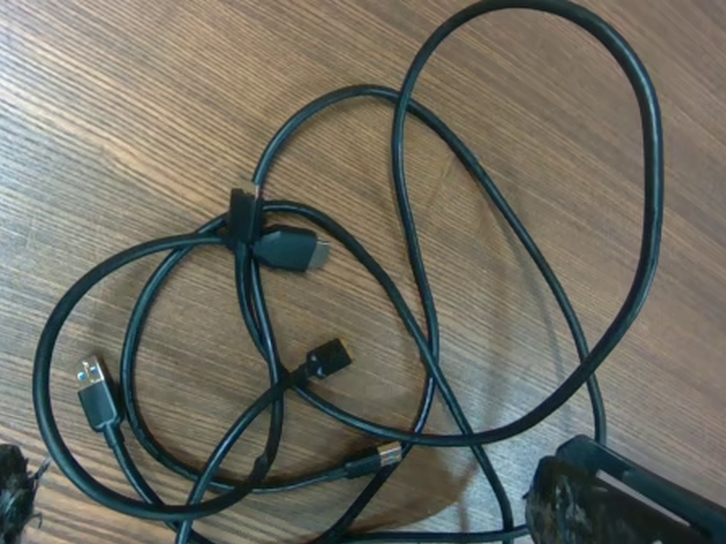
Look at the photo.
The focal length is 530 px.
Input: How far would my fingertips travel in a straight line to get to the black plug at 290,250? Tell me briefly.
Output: From the end effector fingertips to the black plug at 290,250 it is 164mm.
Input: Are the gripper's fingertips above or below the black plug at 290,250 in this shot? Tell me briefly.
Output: In the shot, the gripper's fingertips are below the black plug at 290,250.
